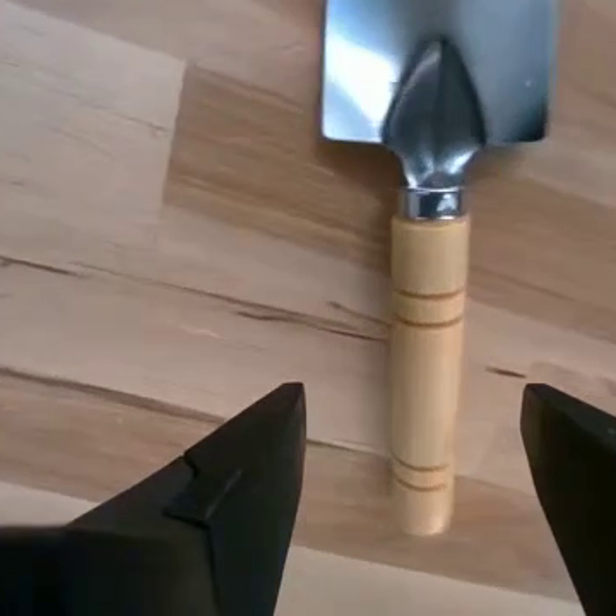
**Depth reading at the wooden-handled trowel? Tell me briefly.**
It's about 0.11 m away.

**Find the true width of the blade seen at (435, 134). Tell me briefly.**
Somewhere near 0.02 m.

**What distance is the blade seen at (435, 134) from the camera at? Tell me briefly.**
About 0.12 m from the camera.

